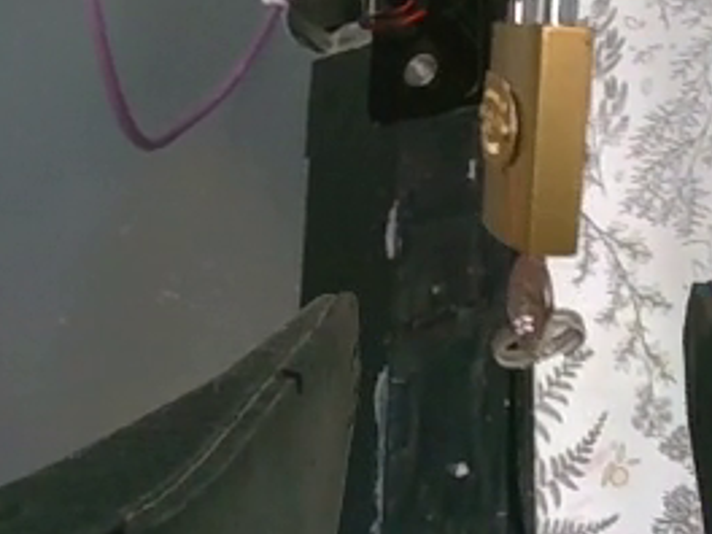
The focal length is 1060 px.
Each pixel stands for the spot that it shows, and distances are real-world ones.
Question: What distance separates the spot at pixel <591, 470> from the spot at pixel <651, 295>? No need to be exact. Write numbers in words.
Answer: Three inches

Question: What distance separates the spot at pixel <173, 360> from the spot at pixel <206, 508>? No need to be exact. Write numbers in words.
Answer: Twenty-one inches

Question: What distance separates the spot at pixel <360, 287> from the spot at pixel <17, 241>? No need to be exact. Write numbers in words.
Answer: Eleven inches

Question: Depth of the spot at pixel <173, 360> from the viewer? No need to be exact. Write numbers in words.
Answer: Twenty-four inches

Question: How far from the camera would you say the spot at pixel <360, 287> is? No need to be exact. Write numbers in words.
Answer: Twenty-one inches

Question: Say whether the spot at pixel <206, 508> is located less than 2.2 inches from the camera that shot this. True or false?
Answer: False

